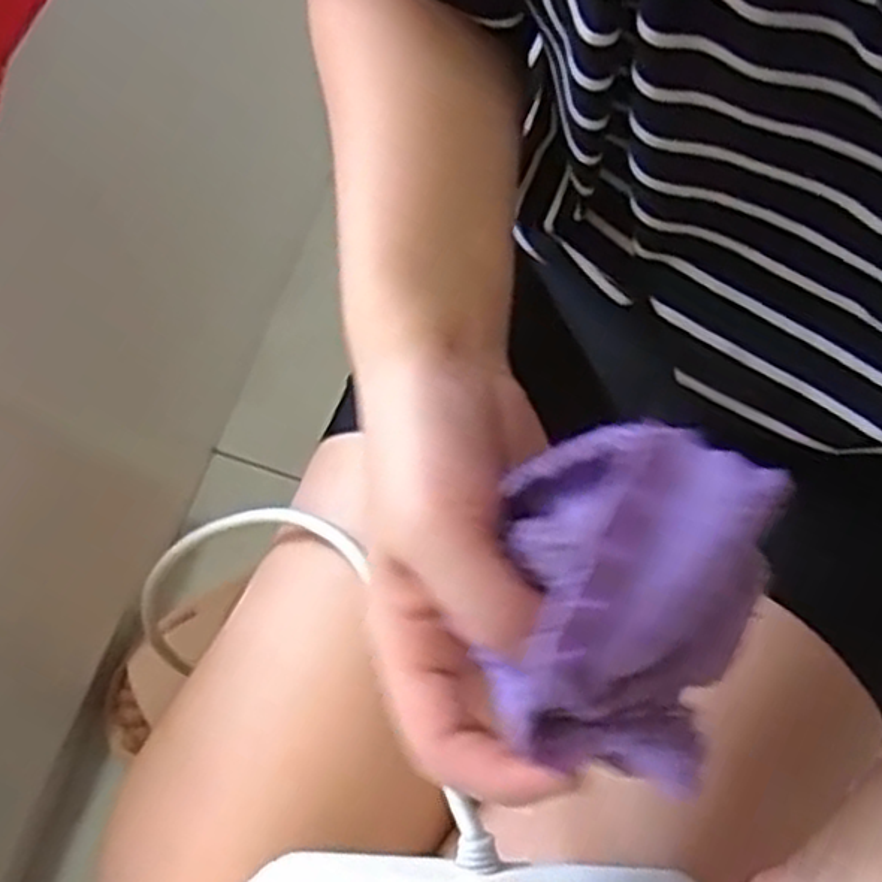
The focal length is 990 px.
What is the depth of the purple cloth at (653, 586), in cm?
26.0
